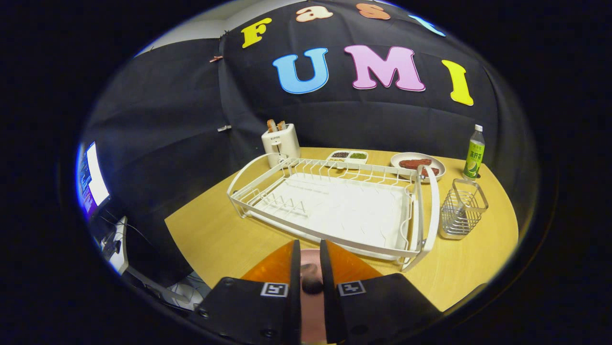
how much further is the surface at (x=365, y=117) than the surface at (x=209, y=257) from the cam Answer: Around 39.5 centimeters
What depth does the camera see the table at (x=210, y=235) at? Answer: Around 32.8 centimeters
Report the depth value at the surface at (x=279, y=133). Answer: Around 54.3 centimeters
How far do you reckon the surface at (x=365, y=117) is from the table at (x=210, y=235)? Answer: Around 77.8 centimeters
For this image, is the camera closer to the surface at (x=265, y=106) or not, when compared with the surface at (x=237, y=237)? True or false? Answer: False
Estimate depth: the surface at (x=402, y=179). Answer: Around 37.0 centimeters
